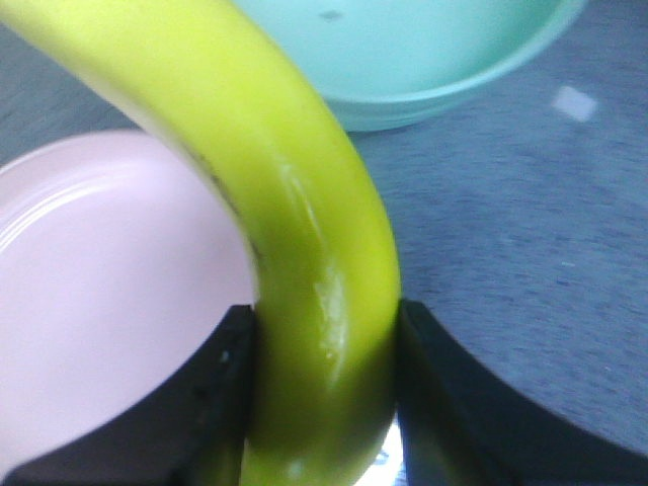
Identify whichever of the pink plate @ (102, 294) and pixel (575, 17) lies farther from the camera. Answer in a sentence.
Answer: Pixel (575, 17) is more distant.
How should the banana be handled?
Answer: Grip it gently around the middle so it doesn't bruise or get squashed.
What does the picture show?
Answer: A yellow-green banana is close to the camera between dark gripper fingers, with a pink plate and a teal bowl on a dark blue-grey surface behind it.
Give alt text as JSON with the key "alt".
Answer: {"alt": "Close-up of a yellow-green banana between dark gripper fingers, above a pink plate and a teal bowl"}
